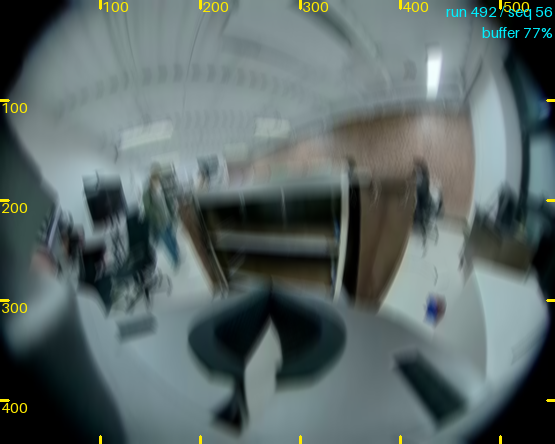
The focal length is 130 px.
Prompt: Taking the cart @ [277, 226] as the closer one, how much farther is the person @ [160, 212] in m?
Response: 0.87

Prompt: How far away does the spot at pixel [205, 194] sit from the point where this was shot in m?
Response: 0.63

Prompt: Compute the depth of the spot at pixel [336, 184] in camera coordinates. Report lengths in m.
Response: 0.40

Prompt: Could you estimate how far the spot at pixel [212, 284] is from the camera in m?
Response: 1.09

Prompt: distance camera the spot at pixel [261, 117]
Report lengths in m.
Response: 3.30

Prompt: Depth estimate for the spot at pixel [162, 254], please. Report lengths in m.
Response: 2.28

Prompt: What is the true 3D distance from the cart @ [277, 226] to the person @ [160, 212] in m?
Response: 2.00

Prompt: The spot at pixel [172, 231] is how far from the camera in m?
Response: 1.94

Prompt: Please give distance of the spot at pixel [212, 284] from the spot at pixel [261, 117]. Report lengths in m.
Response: 4.31

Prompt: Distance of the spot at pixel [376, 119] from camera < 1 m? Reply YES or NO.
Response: NO

